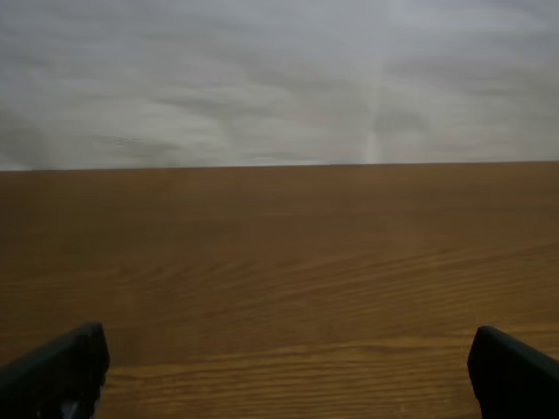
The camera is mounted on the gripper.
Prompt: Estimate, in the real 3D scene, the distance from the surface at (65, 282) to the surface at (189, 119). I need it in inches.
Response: 12.5

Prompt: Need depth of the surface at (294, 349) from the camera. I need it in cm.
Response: 31.5

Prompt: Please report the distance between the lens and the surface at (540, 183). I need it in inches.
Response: 25.2

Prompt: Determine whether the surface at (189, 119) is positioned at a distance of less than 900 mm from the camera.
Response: Yes

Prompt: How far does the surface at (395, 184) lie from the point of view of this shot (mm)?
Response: 609

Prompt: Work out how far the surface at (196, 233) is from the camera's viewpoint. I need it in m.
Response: 0.463

